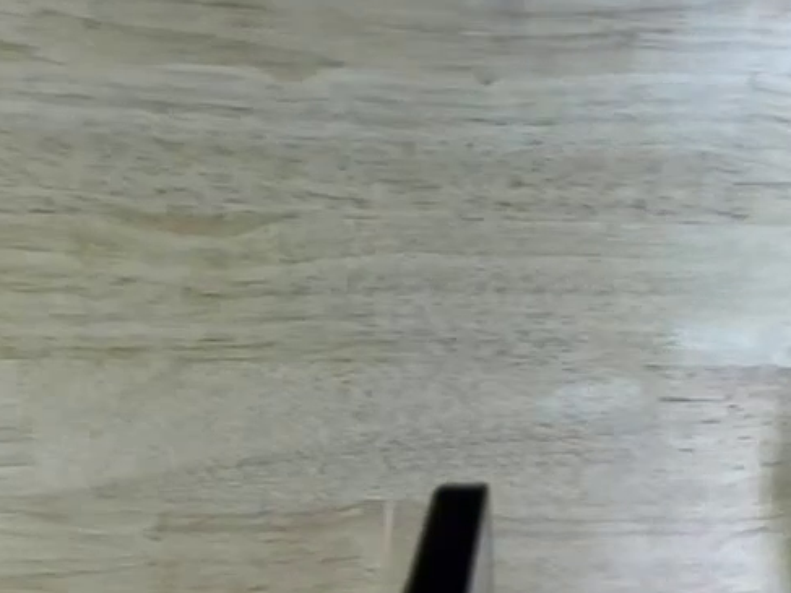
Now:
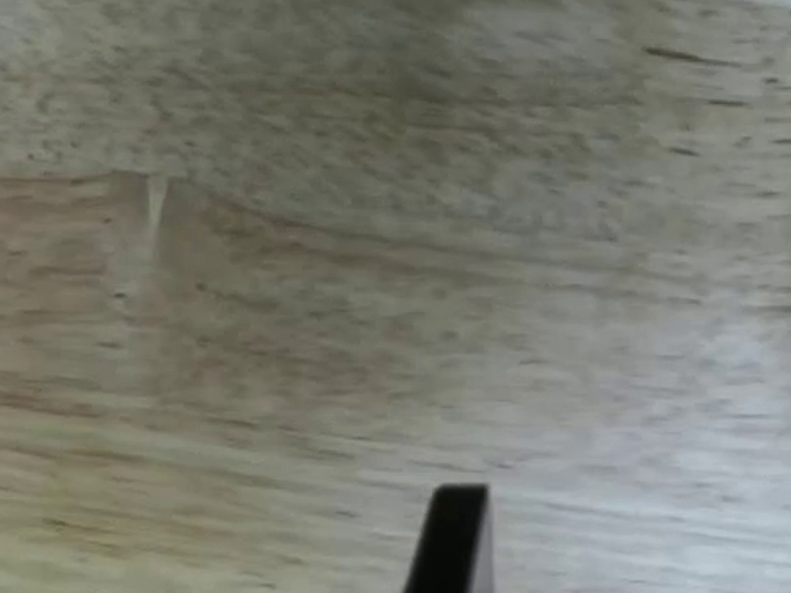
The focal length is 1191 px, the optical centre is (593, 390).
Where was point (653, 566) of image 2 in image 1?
out of view
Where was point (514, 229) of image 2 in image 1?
[595, 505]
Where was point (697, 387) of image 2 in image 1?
[712, 580]
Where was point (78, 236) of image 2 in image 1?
[345, 539]
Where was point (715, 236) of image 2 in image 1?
[711, 494]
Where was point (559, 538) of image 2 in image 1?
out of view
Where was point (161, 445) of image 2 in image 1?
out of view
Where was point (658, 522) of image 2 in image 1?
out of view
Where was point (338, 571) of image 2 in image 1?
out of view
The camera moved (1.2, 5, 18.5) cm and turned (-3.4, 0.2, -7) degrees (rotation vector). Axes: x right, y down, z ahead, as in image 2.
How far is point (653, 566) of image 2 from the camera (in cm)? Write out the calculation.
Same point in image 1: out of view, so can't triangulate
Depth by eye ≈ 27.1 cm
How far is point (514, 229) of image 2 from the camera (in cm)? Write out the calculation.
Same point in image 1: (595, 505)
Lens distortion: small
Without the rotation = (595, 505) rotated by (3.4, -0.2, 7) degrees = (581, 433)
Parallax in y = 433 − 229 = 204 px
Pixels from centre = 433 − 390 = 43 px
Depth = (focal length × move down − pixels from centre × move ahead) / parallax = (1191 × 5 − 43 × 18.5) / 204 = (5955 − 795.5) / 204 = 5159.5 / 204 = 25.3 cm
